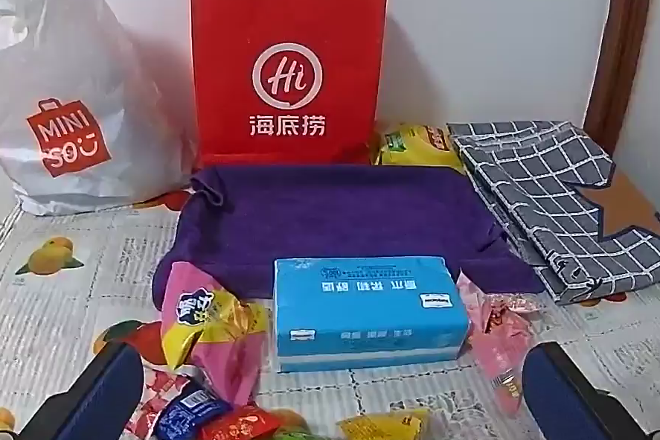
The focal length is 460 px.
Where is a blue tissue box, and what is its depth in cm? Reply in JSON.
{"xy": [393, 310], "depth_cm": 35.4}
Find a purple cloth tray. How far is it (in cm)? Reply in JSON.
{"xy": [249, 217], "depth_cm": 54.4}
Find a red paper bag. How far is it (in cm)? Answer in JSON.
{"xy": [286, 48], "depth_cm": 51.4}
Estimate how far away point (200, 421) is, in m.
0.30
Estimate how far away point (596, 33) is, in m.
0.69
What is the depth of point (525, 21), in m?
0.66
